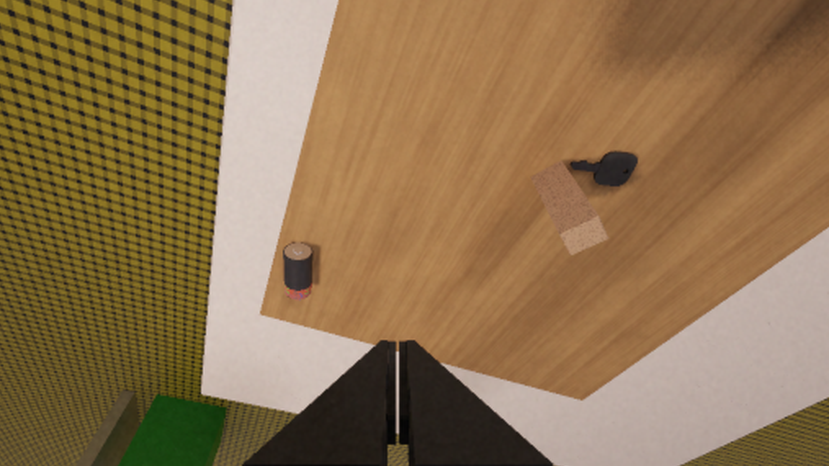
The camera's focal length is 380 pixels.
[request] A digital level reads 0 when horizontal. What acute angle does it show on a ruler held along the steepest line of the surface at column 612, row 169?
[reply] 0 deg
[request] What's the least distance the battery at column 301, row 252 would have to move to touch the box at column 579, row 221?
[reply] 19.5cm
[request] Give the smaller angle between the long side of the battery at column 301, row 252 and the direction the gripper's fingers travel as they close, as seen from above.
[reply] 80 deg
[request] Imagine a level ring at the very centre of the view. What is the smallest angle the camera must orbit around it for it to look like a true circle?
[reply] 36 deg
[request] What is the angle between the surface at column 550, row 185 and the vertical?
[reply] 0 deg
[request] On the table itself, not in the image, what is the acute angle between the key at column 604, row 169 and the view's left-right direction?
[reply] 8 deg
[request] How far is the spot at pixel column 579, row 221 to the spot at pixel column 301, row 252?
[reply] 22.4cm
